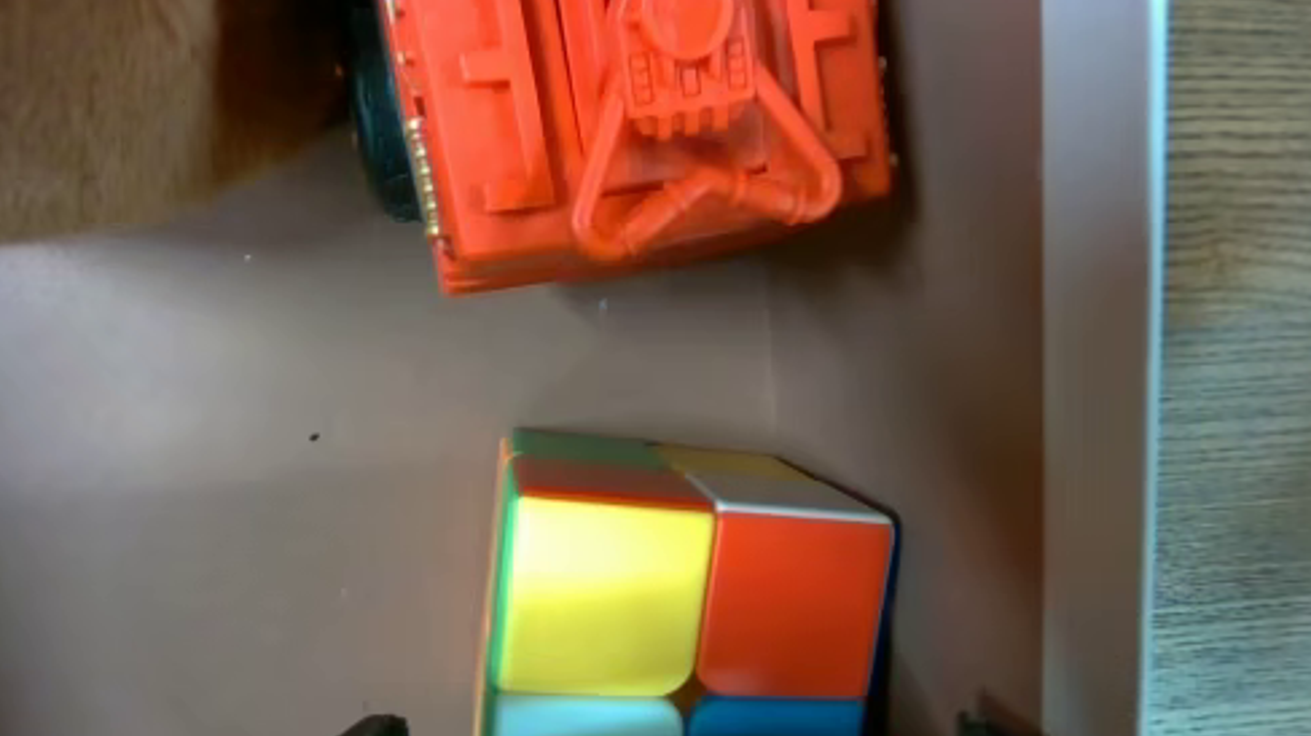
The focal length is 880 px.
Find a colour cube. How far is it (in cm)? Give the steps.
Location: (689, 581)
Edge pixels: (483, 645), (869, 681)
Span in pixels = sqrt((869 - 483)^2 + (681 - 645)^2) = 388 px
Physical span: about 4.8 cm
Depth = focal length * physical span / span in pixels = 880 * 4.8 / 388 = 10.9 cm
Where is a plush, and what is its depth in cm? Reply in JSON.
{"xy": [60, 98], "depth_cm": 7.9}
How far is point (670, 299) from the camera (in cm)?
15.3
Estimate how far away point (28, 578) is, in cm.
13.6
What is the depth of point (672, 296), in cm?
15.3
